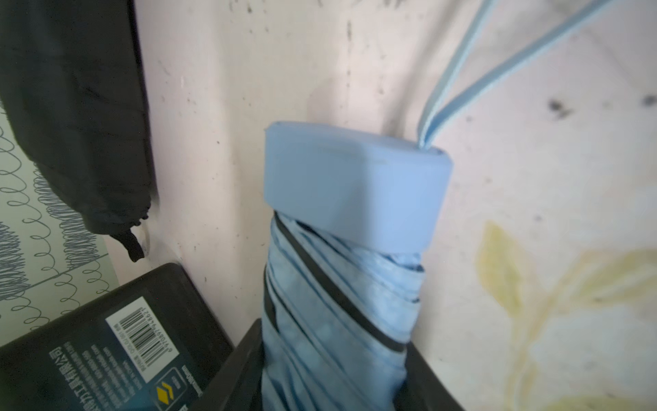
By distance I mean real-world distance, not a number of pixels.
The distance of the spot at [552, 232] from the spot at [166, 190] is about 189 mm.
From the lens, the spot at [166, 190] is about 152 mm away.
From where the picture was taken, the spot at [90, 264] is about 274 mm away.
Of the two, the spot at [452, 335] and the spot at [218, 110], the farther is the spot at [218, 110].
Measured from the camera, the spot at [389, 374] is 60 mm away.
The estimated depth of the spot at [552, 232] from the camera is 62 mm.
